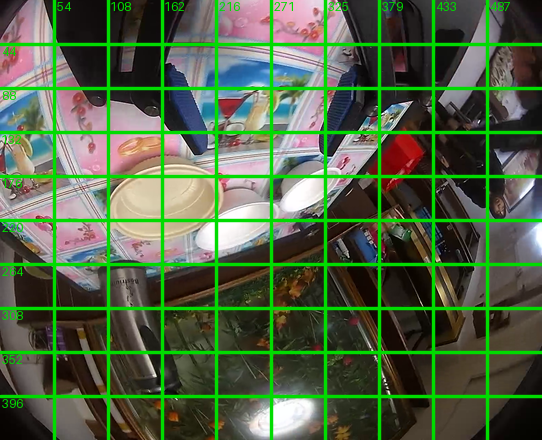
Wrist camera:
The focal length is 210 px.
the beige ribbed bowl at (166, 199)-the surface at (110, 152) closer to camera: the surface at (110, 152)
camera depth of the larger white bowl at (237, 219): 39.9 centimeters
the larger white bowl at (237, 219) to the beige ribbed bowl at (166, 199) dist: 15.5 centimeters
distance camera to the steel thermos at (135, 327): 29.8 centimeters
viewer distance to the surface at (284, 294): 129.9 centimeters
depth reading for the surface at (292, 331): 118.0 centimeters
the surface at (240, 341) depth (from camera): 107.6 centimeters
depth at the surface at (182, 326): 104.0 centimeters
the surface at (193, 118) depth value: 9.0 centimeters
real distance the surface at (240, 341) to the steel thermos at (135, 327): 97.9 centimeters
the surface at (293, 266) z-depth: 141.5 centimeters
